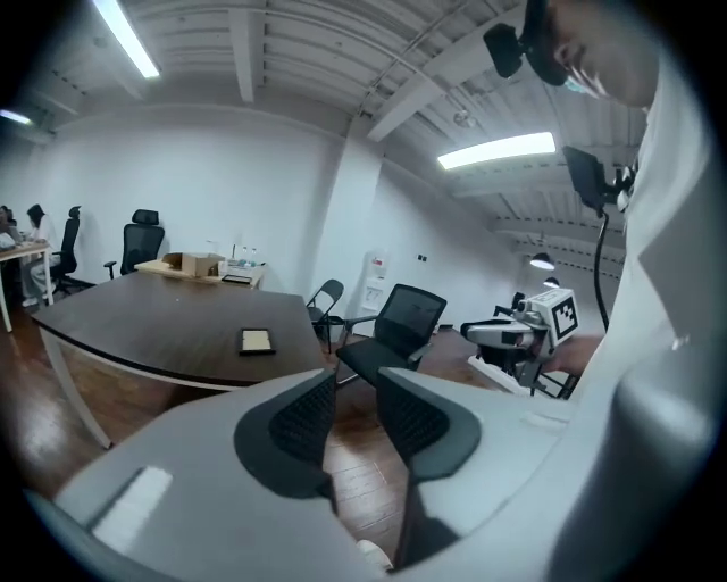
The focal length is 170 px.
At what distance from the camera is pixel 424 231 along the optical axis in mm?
2613

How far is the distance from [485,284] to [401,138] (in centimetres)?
368.9

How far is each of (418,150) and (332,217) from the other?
1.786 metres

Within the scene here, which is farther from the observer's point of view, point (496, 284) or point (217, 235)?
point (496, 284)

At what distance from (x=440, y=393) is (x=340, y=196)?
6.802ft

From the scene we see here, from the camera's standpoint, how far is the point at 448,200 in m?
2.691

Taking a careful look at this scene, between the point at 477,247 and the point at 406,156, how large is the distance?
2437mm

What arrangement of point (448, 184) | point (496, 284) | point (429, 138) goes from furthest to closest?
point (496, 284)
point (448, 184)
point (429, 138)

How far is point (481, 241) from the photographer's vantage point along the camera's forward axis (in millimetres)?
3319

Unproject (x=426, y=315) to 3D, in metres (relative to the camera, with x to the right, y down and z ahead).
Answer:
(0.446, 0.193, 1.157)

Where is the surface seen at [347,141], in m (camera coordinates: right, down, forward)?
(-0.190, -1.732, 1.657)

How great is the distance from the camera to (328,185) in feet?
6.134

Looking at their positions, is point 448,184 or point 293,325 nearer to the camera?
point 293,325

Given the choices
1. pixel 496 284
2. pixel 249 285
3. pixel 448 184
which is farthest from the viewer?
pixel 496 284

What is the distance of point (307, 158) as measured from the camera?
5.503ft

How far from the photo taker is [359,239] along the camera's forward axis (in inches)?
80.17

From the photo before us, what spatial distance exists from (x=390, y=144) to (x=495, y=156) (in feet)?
5.021

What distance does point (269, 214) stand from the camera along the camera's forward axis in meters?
1.682

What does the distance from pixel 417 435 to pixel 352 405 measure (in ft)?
4.647

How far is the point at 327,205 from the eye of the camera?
1858 mm

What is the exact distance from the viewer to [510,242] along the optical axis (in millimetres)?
3957

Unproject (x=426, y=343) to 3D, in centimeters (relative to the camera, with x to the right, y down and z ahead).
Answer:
(42.7, 37.6, 108.5)

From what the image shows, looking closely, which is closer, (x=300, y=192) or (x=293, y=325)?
(x=293, y=325)
